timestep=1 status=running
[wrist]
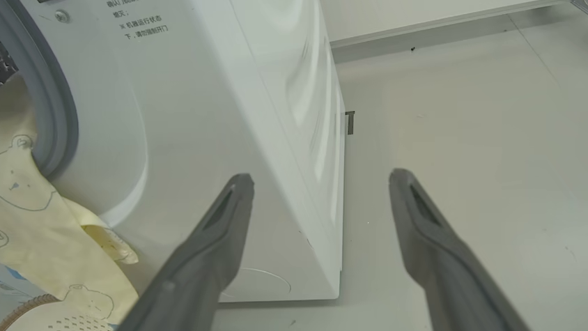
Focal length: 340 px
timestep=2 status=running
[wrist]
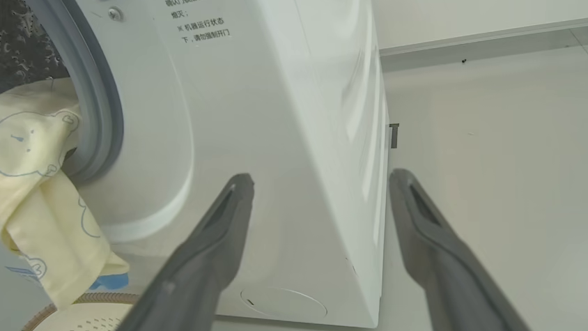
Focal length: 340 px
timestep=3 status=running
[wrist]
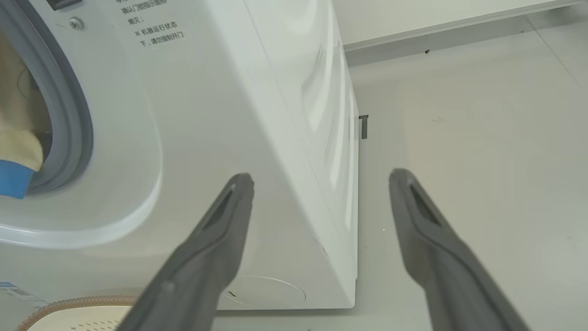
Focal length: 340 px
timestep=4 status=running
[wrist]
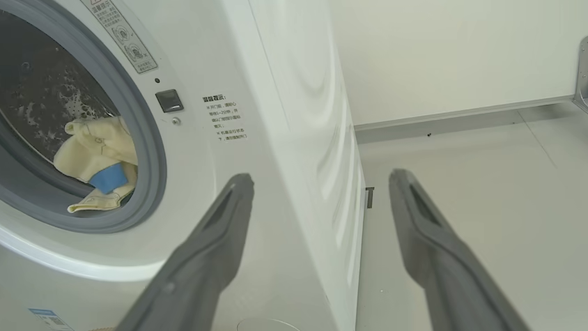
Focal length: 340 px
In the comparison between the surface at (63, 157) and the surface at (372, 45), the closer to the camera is the surface at (63, 157).
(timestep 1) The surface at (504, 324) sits 6 cm from the camera.
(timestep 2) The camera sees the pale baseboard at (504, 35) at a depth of 76 cm.
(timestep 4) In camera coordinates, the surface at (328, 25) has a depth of 64 cm.
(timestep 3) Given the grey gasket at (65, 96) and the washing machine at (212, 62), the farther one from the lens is the grey gasket.
